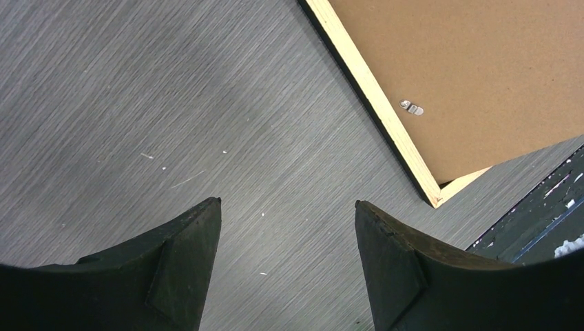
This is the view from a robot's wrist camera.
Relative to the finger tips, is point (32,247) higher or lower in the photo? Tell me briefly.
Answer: In the photo, point (32,247) appears lower than the finger tips.
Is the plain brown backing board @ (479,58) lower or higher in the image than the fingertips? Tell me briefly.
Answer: In the image, the plain brown backing board @ (479,58) appears higher than the fingertips.
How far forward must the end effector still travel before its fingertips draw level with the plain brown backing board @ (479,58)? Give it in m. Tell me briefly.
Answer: 0.128 meters.
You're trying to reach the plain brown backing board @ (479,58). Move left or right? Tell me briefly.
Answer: Going by the photo, right.
